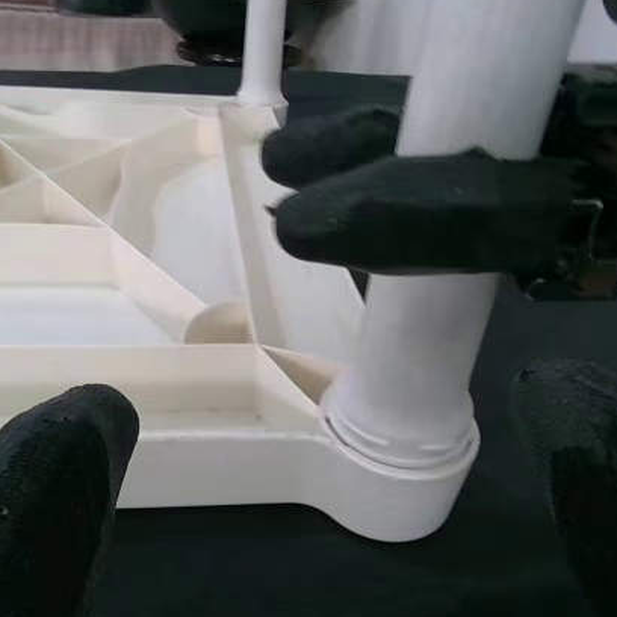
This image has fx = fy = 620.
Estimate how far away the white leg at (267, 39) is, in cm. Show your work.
Real size ≈ 3.7 cm
Endpoints: (245, 39), (283, 40)
Size in the image = √((283 - 245)² + (40 - 39)²) = 38 px
Distance = focal length × real size / size in the image = 620 × 3.7 / 38 = 60.4 cm
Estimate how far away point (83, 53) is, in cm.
127.0
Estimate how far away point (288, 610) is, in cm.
17.9
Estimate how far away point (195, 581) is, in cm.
18.2
